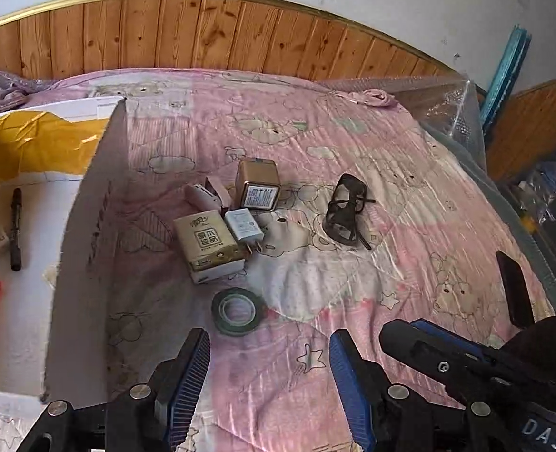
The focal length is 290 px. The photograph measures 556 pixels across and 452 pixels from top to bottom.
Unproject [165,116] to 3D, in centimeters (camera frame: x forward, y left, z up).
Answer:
(48.5, 20.3, 20.7)

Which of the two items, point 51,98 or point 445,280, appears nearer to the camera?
point 445,280

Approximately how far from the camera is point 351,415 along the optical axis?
7.7cm

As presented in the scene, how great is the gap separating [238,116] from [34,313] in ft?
1.562

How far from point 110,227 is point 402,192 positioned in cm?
47.2

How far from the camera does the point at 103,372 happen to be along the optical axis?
0.603 ft

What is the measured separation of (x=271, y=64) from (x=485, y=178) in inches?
28.53

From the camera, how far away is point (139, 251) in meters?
0.286

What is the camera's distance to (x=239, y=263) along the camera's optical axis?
0.950 ft

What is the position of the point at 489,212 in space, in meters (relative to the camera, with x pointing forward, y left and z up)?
(0.588, -0.523, 0.049)

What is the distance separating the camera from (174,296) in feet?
0.864

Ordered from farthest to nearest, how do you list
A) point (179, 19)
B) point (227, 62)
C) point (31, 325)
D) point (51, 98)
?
point (227, 62) → point (179, 19) → point (51, 98) → point (31, 325)

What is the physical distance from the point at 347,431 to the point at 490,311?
32.6 centimetres

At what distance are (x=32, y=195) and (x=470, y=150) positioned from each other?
120.1 cm

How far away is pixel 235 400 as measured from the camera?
209 millimetres

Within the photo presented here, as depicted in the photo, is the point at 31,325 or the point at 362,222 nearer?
the point at 31,325

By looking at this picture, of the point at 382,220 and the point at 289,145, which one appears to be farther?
the point at 289,145

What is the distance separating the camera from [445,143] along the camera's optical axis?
2.652 feet

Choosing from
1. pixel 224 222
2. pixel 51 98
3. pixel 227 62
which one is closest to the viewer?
pixel 224 222

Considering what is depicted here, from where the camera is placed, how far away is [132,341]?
0.728 feet

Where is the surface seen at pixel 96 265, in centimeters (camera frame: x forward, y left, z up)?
(20.1, 14.6, -2.8)

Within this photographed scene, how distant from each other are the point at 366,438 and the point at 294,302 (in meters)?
0.235

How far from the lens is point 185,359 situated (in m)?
0.088
